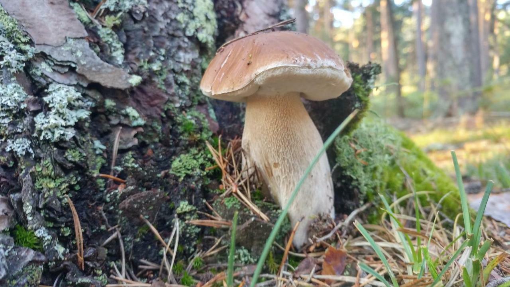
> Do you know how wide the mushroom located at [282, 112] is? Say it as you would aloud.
Three inches.
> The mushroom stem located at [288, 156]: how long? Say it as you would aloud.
Four inches.
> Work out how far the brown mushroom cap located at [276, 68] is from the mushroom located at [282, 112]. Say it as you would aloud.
Two inches.
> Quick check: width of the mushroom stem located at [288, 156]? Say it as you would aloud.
Two inches.
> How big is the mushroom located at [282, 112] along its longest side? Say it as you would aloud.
Six inches.
